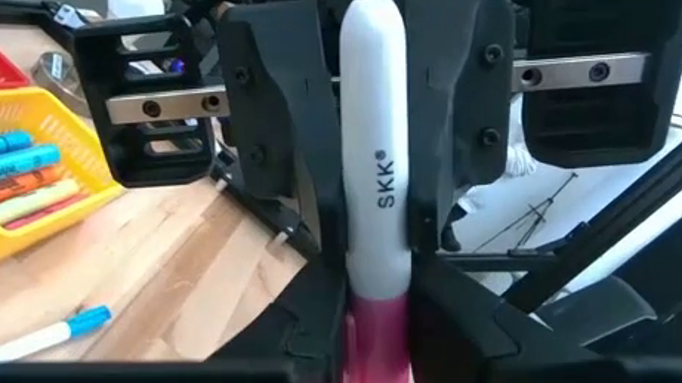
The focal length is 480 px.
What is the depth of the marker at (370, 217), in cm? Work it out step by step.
Real size ≈ 1.0 cm
Endpoints: (347, 217), (405, 217)
Size in pixels = 405 − 347 = 58 px
Depth = focal length × real size / size in pixels = 480 × 1.0 / 58 = 8.3 cm
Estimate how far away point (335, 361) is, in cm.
6.7
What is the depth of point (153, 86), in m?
0.162
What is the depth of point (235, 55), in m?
0.133
